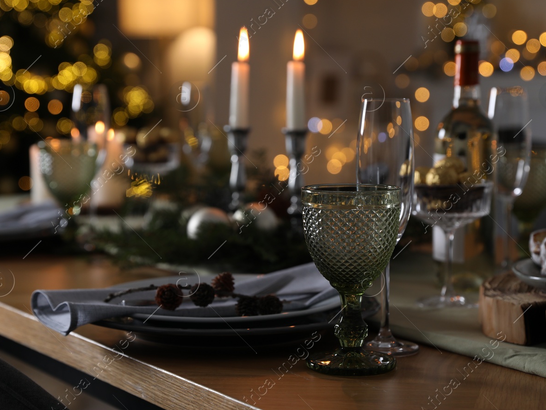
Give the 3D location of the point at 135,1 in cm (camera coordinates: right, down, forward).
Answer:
(-76, -113, 395)

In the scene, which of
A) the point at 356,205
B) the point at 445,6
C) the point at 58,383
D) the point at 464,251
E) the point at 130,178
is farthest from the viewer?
the point at 445,6

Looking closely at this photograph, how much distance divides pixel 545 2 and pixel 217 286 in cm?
340

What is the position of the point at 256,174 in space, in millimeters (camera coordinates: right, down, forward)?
(-30, -55, 1306)

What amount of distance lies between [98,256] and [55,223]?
167mm

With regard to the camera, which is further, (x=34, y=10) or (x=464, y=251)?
(x=34, y=10)

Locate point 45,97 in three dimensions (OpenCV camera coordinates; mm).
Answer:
(-1201, -564, 3768)

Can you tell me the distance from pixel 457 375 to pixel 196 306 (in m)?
0.26

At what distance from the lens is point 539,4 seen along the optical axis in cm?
363

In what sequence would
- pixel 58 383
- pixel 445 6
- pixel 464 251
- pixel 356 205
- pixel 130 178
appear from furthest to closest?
pixel 445 6
pixel 130 178
pixel 58 383
pixel 464 251
pixel 356 205

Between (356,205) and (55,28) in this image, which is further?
(55,28)

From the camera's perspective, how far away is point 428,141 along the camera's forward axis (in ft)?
12.4

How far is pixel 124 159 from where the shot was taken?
62.4 inches

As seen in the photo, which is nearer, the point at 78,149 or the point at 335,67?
the point at 78,149

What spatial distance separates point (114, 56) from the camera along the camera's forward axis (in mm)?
4182

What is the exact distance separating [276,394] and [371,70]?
3678 millimetres

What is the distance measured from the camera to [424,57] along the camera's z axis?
12.3ft

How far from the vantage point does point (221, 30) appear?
4008 millimetres

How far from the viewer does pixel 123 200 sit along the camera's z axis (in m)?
1.53

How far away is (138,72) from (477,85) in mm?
4106

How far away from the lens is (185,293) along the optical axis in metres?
0.78

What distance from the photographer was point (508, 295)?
0.70 m

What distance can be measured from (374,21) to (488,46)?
2.49 ft
